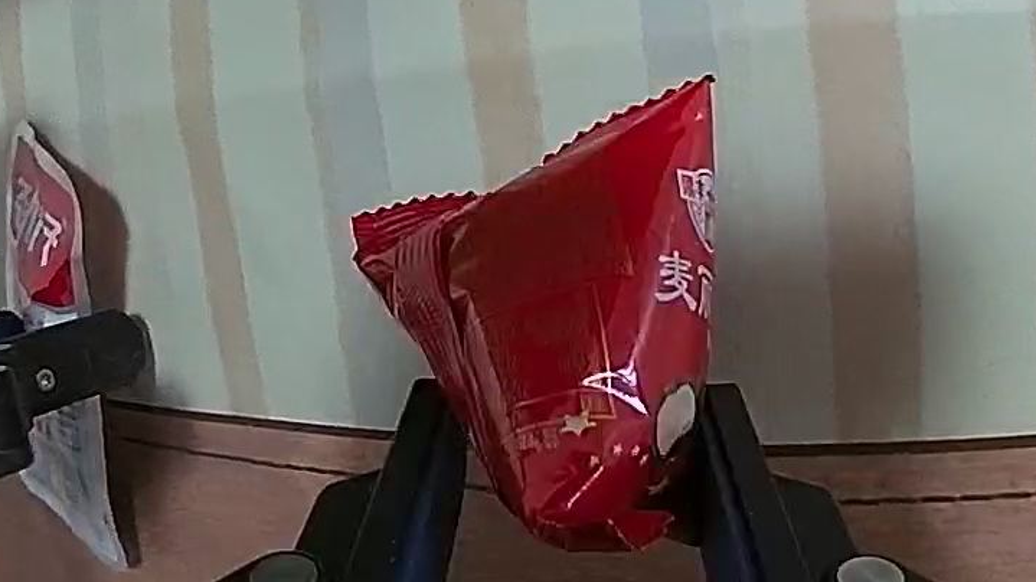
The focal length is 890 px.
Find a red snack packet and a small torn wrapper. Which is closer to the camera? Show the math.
Red snack packet: at (559, 296), depth ~ 10.1 cm
Small torn wrapper: at (46, 290), depth ~ 22.6 cm
Comparison: 10.1 < 22.6
Closer: red snack packet
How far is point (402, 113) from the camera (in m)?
0.184
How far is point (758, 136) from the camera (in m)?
0.159
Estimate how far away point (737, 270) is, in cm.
16.3
